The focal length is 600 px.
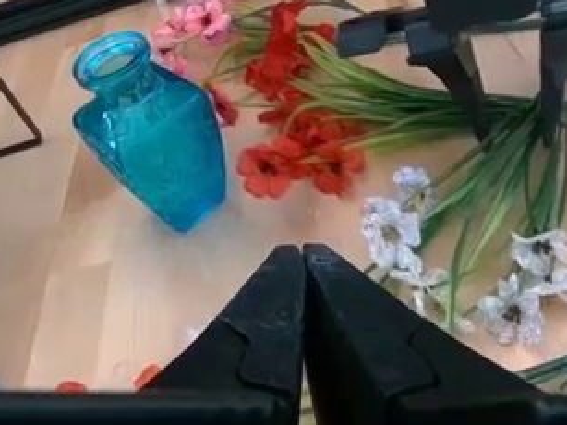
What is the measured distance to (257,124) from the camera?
45.9 cm

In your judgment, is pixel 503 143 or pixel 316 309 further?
pixel 503 143

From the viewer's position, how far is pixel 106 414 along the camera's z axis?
0.115 feet

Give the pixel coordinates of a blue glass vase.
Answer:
(152, 132)

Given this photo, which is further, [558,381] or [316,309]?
[558,381]

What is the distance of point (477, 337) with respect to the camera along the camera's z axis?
0.307 meters

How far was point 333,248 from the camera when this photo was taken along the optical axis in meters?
0.366

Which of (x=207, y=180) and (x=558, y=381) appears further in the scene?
(x=207, y=180)

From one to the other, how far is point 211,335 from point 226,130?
0.401m

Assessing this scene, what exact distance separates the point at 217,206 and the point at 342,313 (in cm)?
33.5

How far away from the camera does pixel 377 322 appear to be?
0.255 ft

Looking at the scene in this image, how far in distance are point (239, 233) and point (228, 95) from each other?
0.154 meters

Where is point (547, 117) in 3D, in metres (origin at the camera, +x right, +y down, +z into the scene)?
(0.146, -0.053, 0.341)

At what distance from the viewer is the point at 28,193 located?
0.476 m

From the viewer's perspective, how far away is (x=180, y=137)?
0.352 m

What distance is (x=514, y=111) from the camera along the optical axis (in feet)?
1.226

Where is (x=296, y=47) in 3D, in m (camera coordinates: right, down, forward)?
(0.009, -0.121, 0.432)

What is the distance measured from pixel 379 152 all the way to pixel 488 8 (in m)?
0.141
